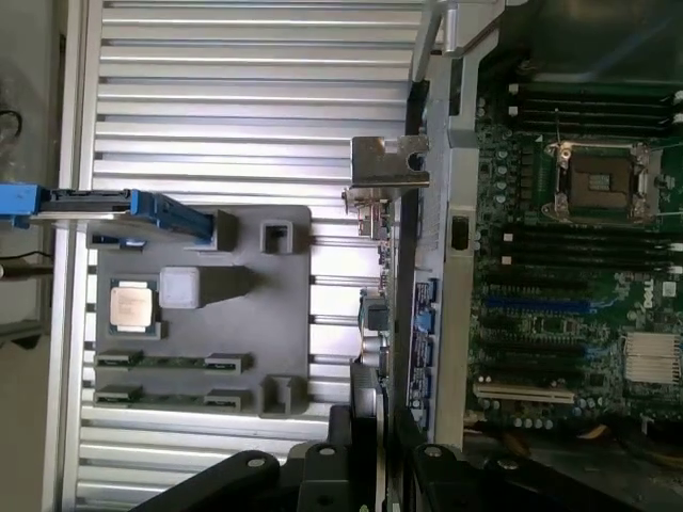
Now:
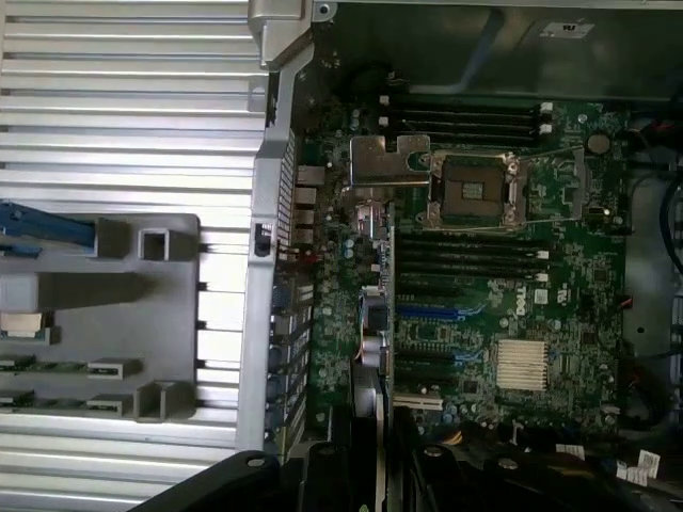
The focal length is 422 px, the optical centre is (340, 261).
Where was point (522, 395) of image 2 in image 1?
[649, 388]
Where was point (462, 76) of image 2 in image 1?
[596, 64]
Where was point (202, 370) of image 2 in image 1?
[314, 365]
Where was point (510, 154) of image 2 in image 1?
[639, 144]
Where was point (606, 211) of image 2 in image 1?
out of view
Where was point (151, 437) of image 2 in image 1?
[259, 432]
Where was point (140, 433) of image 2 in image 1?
[248, 428]
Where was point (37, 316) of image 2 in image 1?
[148, 310]
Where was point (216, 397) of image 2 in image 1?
[327, 391]
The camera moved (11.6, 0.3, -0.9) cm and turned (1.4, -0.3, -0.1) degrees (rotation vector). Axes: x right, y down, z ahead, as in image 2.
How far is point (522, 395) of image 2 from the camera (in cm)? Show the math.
Match in image 1: (649, 388)
Lens distortion: small
Without the rotation = (649, 388) rotated by (-1.4, 0.3, 0.1) degrees = (655, 400)
Parallax in x = 655 - 522 = 133 px
Pixels from centre = 655 - 340 = 315 px
Depth = (focal length · move right - pixels from centre · move ahead) / parallax = (422 · 11.6 - 315 · (-0.9)) / 133 = (4895.2 - (-283.5)) / 133 = 5178.7 / 133 = 38.9 cm
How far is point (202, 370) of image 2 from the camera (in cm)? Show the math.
Match in image 1: (314, 365)
Lens distortion: small
Without the rotation = (314, 365) rotated by (-1.4, 0.3, 0.1) degrees = (316, 376)
Parallax in x = 316 - 202 = 114 px
Pixels from centre = 316 - 340 = -24 px
Depth = (focal length · move right - pixels from centre · move ahead) / parallax = (422 · 11.6 - (-24) · (-0.9)) / 114 = (4895.2 - 21.6) / 114 = 4873.6 / 114 = 42.8 cm
